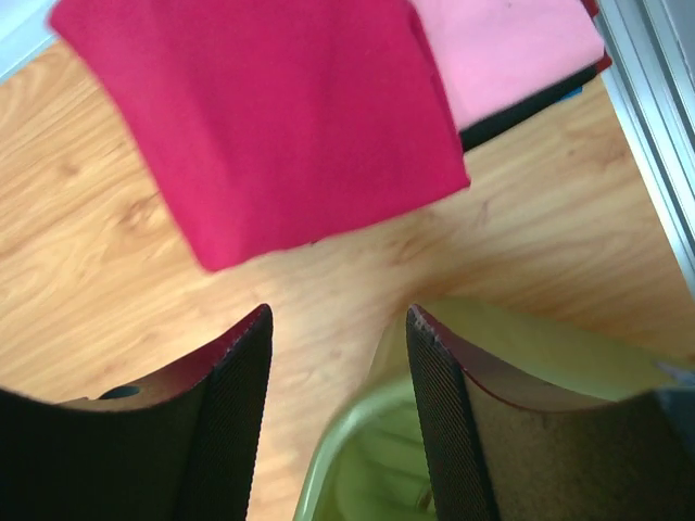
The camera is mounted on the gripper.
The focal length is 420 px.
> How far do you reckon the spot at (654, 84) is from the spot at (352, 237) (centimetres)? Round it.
Around 23 centimetres
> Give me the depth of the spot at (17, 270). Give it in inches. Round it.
Around 16 inches
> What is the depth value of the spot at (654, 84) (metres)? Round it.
Around 0.28 metres
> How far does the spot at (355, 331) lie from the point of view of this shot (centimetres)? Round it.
Around 35 centimetres
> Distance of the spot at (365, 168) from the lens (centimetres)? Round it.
Around 24 centimetres
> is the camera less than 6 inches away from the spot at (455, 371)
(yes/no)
Yes
